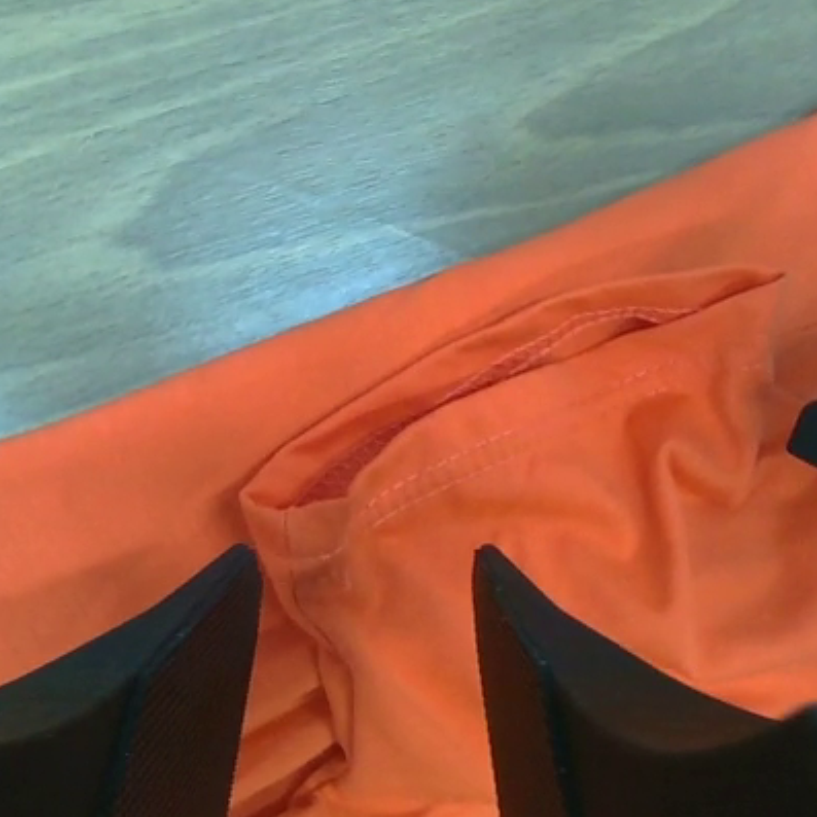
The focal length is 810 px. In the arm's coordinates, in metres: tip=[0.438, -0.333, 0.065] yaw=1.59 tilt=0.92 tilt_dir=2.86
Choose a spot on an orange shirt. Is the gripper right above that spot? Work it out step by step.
Orange shirt: pixel (616, 496)
Going straight down, the gripper lands at: (319, 536)
Gap right in the image ≈ 0.076 m
Gap up in the image ≈ 0.007 m
Image right, in the arm's axes = (cos(yaw), sin(yaw)) = (cos(1.59), sin(1.59)) = (-0.019, 1.000)
Image up, in the arm's axes = (-sin(yaw), cos(yaw)) = (-1.000, -0.019)
Move = gap right * image right + gap up * image up = 0.076 * (-0.019, 1.000) + 0.007 * (-1.000, -0.019) = (-0.008, 0.076) m
New position = tip + move = (0.438, -0.333) + (-0.008, 0.076) = (0.430, -0.257) m
Distance to move = sqrt((-0.008)^2 + 0.076^2) = 0.076 m
Lined up (within 0.02 m)? 0.076 >= 0.02, so no
